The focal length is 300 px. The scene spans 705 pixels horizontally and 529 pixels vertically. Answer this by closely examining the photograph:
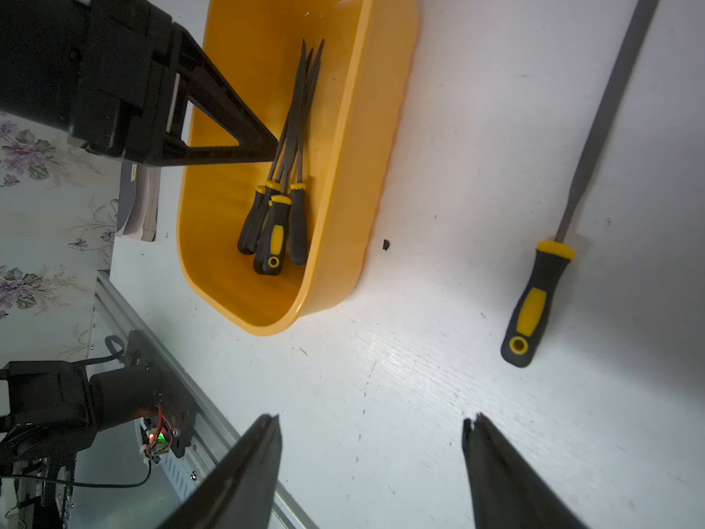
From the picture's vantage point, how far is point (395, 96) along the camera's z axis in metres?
0.184

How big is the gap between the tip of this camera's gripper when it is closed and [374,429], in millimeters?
128

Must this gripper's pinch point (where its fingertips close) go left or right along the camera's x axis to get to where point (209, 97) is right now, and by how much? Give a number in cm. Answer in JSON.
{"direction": "left", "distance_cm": 8.7}

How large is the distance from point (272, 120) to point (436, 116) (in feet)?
0.527

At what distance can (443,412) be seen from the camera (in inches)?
7.08

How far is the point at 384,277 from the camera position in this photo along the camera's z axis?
20.5cm

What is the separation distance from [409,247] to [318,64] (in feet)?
0.536

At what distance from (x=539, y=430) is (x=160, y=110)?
245 millimetres

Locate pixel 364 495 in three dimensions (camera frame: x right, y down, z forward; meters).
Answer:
(0.009, 0.155, 0.214)

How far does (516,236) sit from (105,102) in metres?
0.207

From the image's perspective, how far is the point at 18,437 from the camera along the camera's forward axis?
0.948 ft

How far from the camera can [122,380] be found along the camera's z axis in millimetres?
368

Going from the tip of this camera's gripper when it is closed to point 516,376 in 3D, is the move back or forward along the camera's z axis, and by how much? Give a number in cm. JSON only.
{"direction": "forward", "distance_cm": 6.1}

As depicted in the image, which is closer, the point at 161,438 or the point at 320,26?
the point at 320,26

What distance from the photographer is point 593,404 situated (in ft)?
0.446

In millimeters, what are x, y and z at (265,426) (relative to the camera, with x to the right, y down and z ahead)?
(-24, 42, 84)

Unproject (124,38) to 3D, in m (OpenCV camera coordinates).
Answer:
(-0.101, -0.093, 0.135)

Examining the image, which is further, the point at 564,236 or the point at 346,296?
the point at 346,296

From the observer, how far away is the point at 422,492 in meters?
0.187

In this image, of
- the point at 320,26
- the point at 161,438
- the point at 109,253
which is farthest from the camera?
the point at 109,253

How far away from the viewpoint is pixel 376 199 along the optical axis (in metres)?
0.200

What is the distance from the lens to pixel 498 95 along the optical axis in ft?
0.535

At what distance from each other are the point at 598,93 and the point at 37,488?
1.386m

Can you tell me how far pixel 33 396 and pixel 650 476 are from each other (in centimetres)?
48.1

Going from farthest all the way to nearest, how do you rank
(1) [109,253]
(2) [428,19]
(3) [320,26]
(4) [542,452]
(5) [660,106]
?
(1) [109,253] > (3) [320,26] > (2) [428,19] > (4) [542,452] > (5) [660,106]

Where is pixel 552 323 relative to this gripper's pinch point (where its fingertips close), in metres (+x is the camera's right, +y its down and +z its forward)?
(0.097, -0.022, 0.051)

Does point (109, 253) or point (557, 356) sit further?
point (109, 253)
